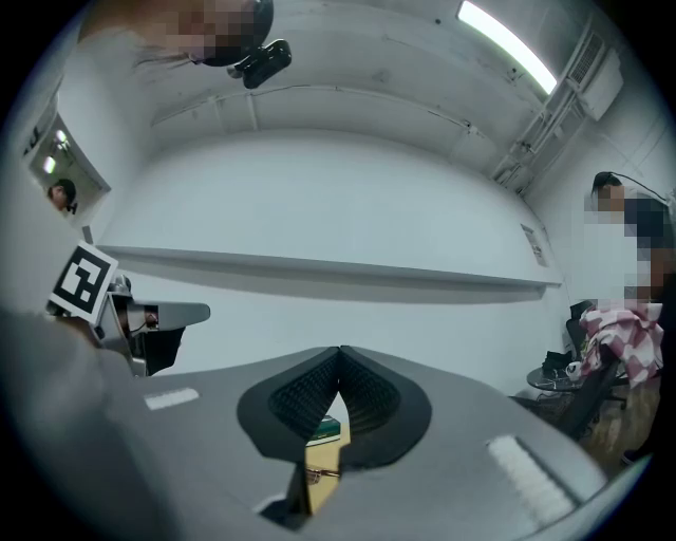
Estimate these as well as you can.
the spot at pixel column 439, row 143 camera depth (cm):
140.2
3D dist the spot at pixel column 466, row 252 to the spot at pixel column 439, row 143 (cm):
147.5
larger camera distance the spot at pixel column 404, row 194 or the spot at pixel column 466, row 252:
spot at pixel column 404, row 194
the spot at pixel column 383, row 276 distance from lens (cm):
92.6
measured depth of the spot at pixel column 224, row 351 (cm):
67.0
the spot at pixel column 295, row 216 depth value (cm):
87.1
